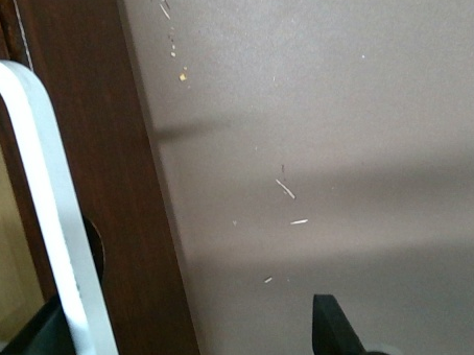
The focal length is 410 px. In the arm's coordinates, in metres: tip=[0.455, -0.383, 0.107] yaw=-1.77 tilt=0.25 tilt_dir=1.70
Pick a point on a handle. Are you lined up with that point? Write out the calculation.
Handle: at (40, 189)
Spot straight below the gripper: (243, 215)
Error right in the picture ≈ -0.037 m
Error up in the picture ≈ 0.057 m
Picture right, in the arm's axes = (cos(yaw), sin(yaw)) = (cos(-1.77), sin(-1.77)) = (-0.198, -0.980)
Picture up, in the arm's axes = (-sin(yaw), cos(yaw)) = (0.980, -0.198)
Move = error right × picture right + error up × picture up = -0.037 × (-0.198, -0.980) + 0.057 × (0.980, -0.198) = (0.063, 0.025) m
New position = tip + move = (0.455, -0.383) + (0.063, 0.025) = (0.518, -0.358) m
Distance to move = √(0.063² + 0.025²) = 0.068 m
Lined up (within 0.02 m)? 0.068 ≥ 0.02, so no
